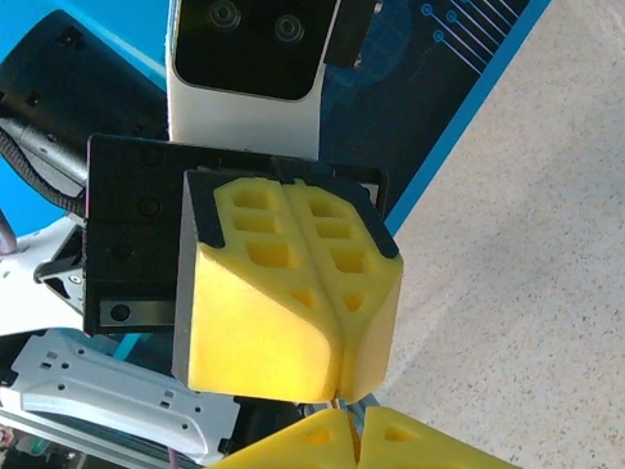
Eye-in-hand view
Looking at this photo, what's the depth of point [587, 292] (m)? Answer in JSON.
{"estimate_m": 0.397}
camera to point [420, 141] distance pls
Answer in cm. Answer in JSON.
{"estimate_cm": 81.8}
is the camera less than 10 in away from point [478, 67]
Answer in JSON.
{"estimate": false}
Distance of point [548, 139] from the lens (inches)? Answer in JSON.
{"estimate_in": 21.7}
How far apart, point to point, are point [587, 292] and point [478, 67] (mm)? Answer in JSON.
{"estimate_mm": 527}
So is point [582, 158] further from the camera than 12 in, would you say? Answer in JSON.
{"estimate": true}
